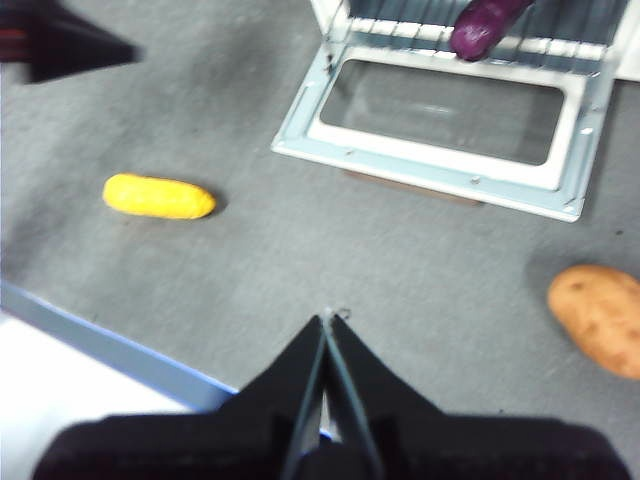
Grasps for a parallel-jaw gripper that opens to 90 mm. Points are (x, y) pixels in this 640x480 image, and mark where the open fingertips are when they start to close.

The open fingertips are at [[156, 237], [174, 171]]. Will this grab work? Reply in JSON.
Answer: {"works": true}

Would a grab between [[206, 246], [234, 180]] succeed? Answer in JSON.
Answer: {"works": false, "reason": "slips"}

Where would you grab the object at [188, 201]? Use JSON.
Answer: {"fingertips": [[158, 227], [173, 179]]}

